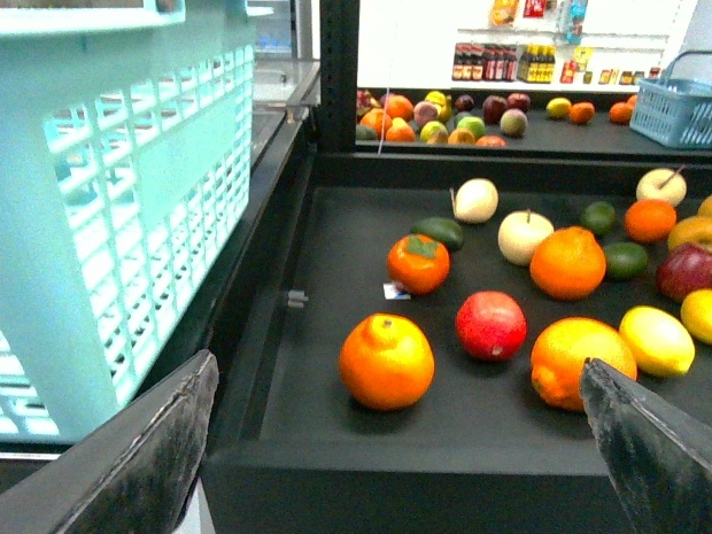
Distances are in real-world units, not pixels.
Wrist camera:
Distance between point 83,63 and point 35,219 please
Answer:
2.6 inches
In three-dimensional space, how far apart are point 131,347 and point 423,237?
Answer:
Roughly 19.4 inches.
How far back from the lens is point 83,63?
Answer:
Its depth is about 7.2 inches.
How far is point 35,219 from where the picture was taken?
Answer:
About 6.6 inches.
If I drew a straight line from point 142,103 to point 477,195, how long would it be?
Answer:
Close to 26.6 inches.
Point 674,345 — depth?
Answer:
About 19.6 inches.
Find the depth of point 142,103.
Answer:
I'd say 9.5 inches.
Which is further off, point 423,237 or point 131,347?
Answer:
Point 423,237.
